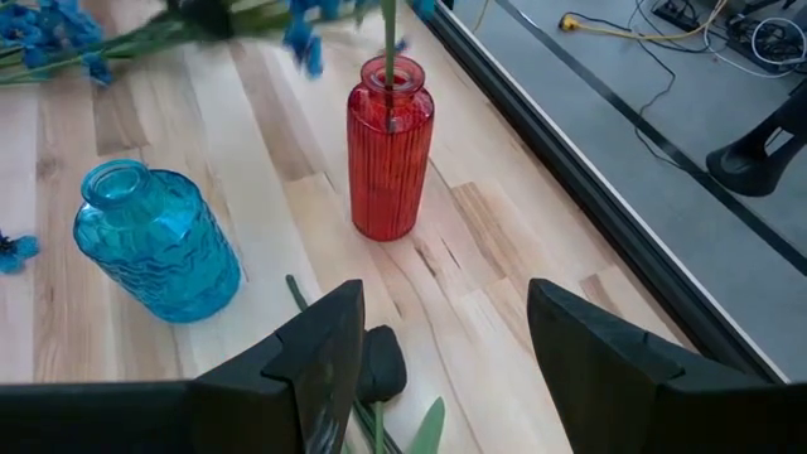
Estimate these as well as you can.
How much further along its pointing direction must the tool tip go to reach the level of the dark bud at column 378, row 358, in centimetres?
10.2
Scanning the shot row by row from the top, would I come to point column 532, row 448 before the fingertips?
no
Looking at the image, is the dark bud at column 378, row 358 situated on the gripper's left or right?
left
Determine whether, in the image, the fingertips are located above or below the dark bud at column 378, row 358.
above
